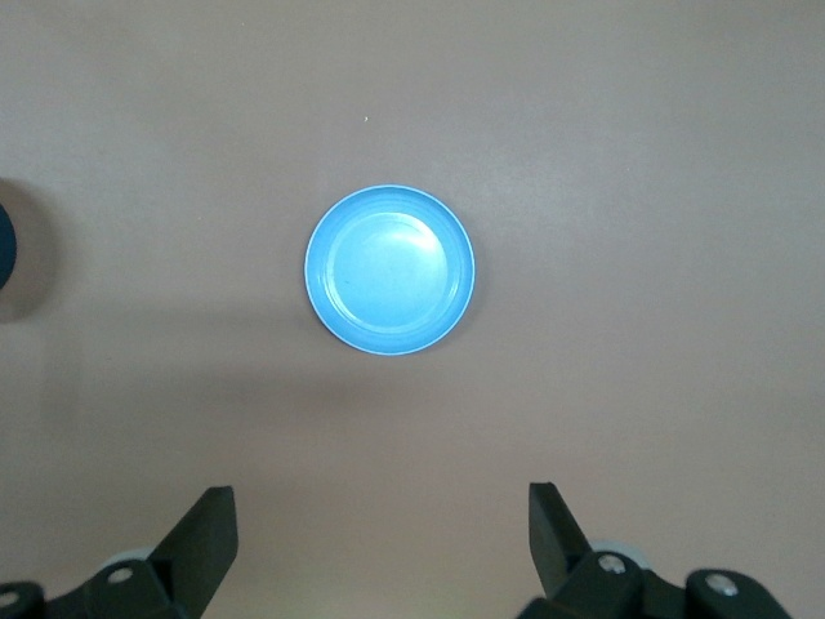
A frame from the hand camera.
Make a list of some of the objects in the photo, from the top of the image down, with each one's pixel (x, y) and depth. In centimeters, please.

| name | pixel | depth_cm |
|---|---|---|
| dark blue round object | [8, 240] | 58.7 |
| blue plate | [389, 270] | 59.5 |

